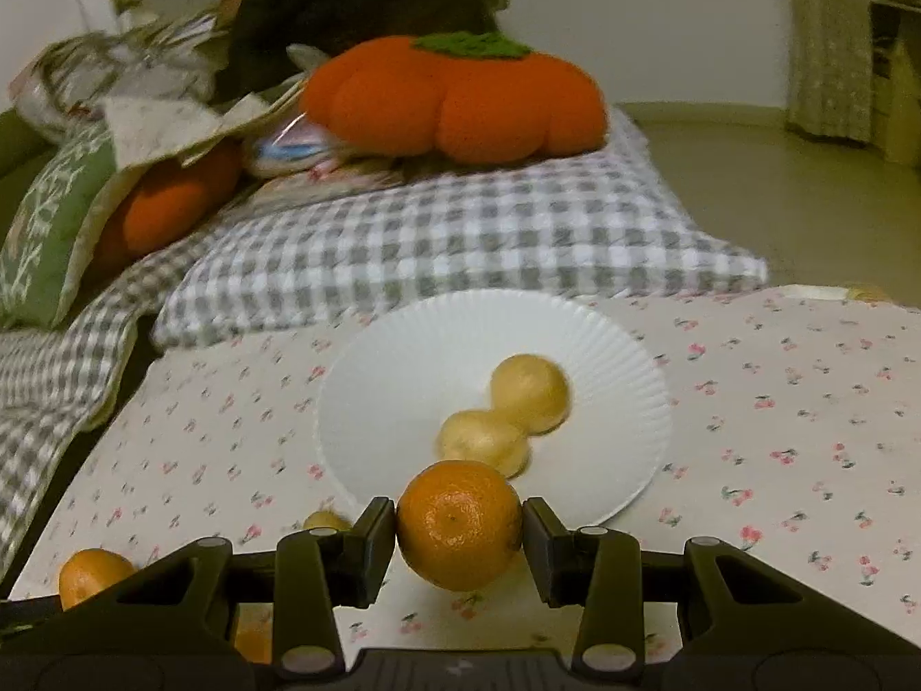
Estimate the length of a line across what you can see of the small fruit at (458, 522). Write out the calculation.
Physical size ≈ 3.7 cm
Endpoints: (458, 460), (458, 591)
Size in the image = 591 - 460 = 131 px
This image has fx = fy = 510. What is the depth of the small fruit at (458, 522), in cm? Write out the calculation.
Distance = focal length × physical size / size in the image = 510 × 3.7 / 131 = 14.4 cm
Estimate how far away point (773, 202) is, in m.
1.29
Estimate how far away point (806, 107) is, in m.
1.50
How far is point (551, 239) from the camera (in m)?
0.42
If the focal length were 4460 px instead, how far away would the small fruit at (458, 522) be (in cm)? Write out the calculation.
Distance = focal length × physical size / size in the image = 4460 × 3.7 / 131 = 126.0 cm
